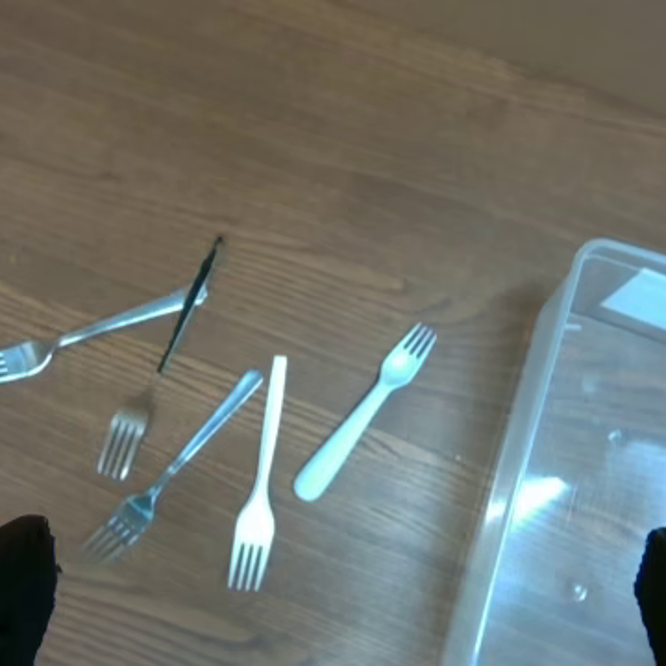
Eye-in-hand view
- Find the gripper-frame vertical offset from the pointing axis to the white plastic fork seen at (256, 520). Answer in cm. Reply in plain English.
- You'd move 23.5 centimetres down.
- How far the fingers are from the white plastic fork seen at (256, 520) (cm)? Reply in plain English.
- 35.3 centimetres from the fingertips.
